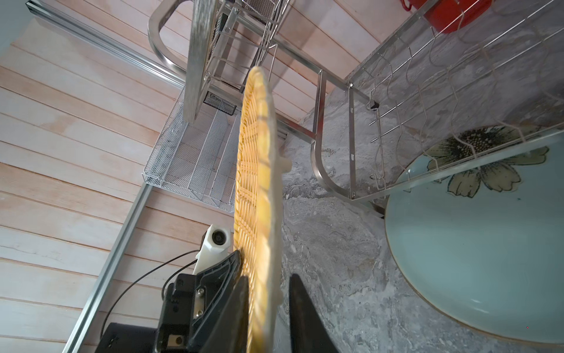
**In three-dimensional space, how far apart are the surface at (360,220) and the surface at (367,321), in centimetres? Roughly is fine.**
approximately 14 centimetres

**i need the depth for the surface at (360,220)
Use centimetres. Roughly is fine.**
approximately 36 centimetres

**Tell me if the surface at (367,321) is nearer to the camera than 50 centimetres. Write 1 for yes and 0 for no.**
1

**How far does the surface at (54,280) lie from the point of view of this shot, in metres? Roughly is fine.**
approximately 0.51 metres

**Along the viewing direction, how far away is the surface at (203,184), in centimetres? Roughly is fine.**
approximately 65 centimetres

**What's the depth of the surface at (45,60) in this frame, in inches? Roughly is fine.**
approximately 25 inches

